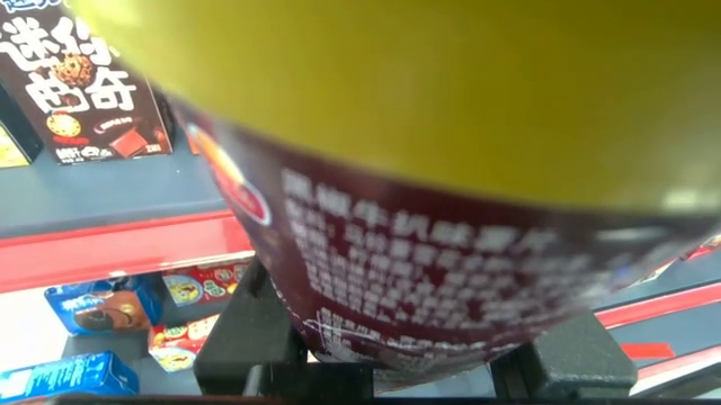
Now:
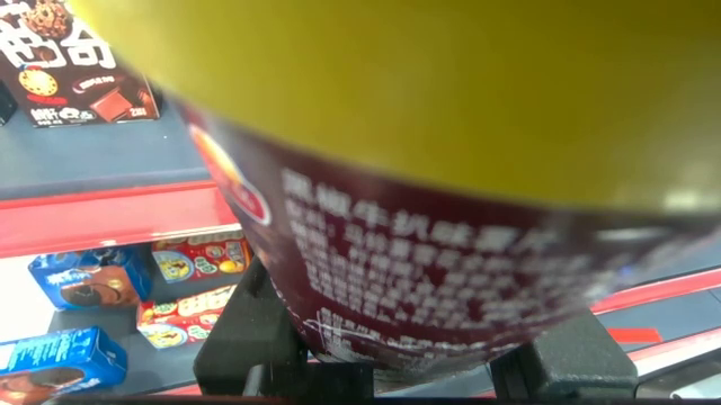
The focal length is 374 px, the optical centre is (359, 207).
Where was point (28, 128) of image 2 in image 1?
[53, 166]
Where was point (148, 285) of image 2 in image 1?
[158, 309]
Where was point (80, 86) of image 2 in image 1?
[101, 126]
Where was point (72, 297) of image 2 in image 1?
[85, 322]
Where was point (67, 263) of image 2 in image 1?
[81, 289]
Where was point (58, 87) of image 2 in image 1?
[81, 128]
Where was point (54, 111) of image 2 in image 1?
[77, 150]
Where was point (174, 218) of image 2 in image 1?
[186, 248]
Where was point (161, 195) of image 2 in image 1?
[175, 226]
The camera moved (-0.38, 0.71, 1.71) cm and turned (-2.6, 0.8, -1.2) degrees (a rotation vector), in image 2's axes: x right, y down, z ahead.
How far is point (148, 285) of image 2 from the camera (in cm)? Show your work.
Match in image 1: (158, 309)
Lens distortion: small
Corrected for the turn = (158, 309) rotated by (2.6, -0.8, 1.2) degrees = (152, 287)
Shift in x = 152 − 148 = 4 px, too small to triangulate
Depth by eye ≈ 58.1 cm
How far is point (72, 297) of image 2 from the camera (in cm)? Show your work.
Match in image 1: (85, 322)
Lens distortion: small
Corrected for the turn = (85, 322) rotated by (2.6, -0.8, 1.2) degrees = (78, 299)
Shift in x = 78 − 72 = 6 px, too small to triangulate
Depth by eye ≈ 54.8 cm
